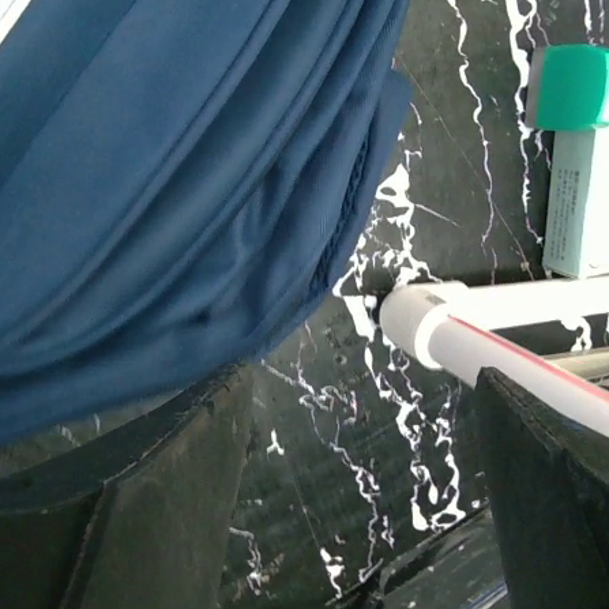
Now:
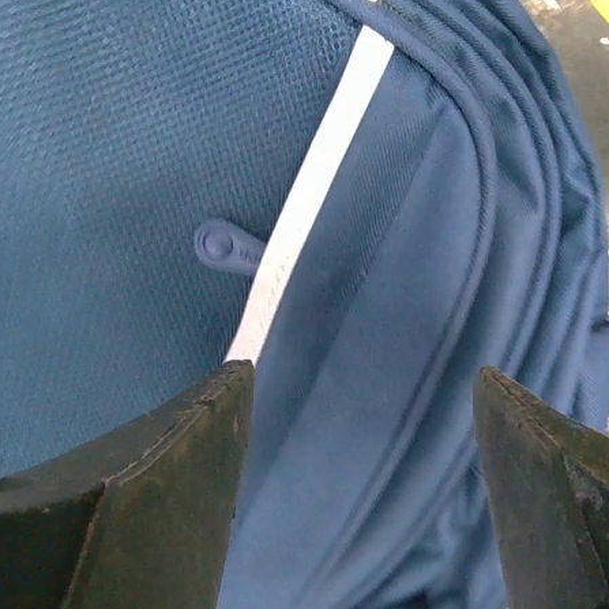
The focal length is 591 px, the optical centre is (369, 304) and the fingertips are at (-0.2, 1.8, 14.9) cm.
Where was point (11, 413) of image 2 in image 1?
out of view
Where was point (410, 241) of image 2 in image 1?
out of view
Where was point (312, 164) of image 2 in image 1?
out of view
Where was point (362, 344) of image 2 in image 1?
out of view
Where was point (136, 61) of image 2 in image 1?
out of view
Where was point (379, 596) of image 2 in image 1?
[157, 315]
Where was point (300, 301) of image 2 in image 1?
out of view
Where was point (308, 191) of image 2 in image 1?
out of view
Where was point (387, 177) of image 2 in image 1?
out of view
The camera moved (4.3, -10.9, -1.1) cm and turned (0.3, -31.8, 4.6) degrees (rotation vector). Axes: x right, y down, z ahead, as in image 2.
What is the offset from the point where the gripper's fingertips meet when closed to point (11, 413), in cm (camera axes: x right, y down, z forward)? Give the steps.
Match in image 1: out of view, so can't triangulate
Depth ~ 18.5 cm
Right of the camera = (x - centre x) * depth / focal length = (11 - 369) * 18.5 / 591 = -11.2 cm
Down from the camera = (y - centre y) * depth / focal length = (413 - 304) * 18.5 / 591 = 3.4 cm
Offset = (right, down, depth) - fingertips = (-11.2, 3.4, 18.5) - (-0.2, 1.8, 14.9) = (-11.0, 1.6, 3.6) cm
Between the fingers? no
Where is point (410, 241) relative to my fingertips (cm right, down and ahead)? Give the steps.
Match in image 1: out of view, so can't triangulate
Depth ~ 16.4 cm
Right of the camera = (x - centre x) * depth / focal length = (410 - 369) * 16.4 / 591 = 1.1 cm
Down from the camera = (y - centre y) * depth / focal length = (241 - 304) * 16.4 / 591 = -1.7 cm
Offset = (right, down, depth) - fingertips = (1.1, -1.7, 16.4) - (-0.2, 1.8, 14.9) = (1.3, -3.5, 1.5) cm
Between the fingers? no
